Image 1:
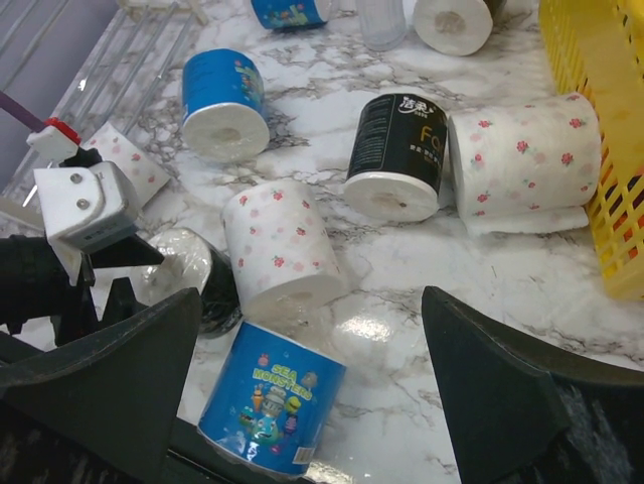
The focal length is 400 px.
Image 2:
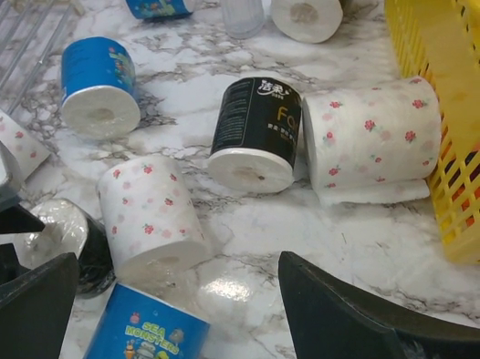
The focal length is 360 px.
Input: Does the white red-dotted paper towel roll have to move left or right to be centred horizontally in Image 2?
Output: left
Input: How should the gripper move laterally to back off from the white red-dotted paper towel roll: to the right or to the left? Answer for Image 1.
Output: left
